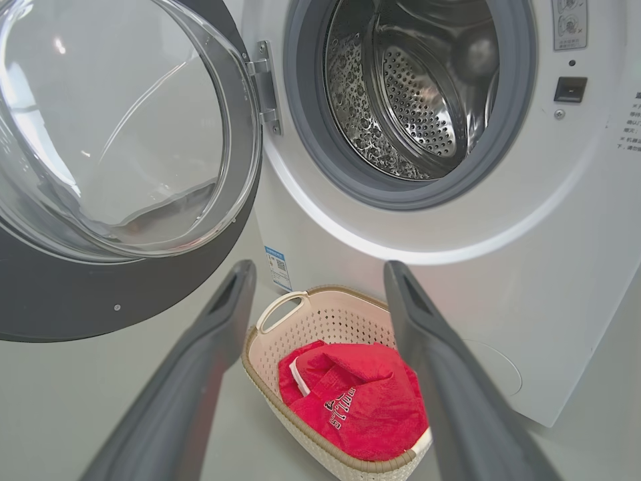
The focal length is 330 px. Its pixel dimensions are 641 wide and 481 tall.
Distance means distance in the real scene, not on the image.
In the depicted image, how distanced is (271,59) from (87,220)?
0.320 meters

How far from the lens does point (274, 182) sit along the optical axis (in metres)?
0.578

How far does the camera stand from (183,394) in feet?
0.213

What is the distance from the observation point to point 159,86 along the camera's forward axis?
32.1 centimetres

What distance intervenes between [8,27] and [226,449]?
55.3cm

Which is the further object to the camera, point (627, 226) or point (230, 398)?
point (230, 398)

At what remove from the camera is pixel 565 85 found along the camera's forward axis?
295 millimetres

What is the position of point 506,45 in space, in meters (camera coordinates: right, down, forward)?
(0.164, -0.172, 0.305)

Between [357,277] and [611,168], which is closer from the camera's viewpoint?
[611,168]

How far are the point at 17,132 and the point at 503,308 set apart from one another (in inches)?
20.69

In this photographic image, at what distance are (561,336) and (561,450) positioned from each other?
0.212 metres

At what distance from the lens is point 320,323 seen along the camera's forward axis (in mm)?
579

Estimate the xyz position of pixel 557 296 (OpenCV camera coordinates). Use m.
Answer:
(0.260, 0.062, 0.362)

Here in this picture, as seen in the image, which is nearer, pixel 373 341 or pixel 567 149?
pixel 567 149

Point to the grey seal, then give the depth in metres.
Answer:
[308,133], 0.475 metres

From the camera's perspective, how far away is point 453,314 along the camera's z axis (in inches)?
18.20

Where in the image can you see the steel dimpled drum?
(414,100)

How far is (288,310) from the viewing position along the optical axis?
57.4cm

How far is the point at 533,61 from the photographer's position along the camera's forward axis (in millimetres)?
302
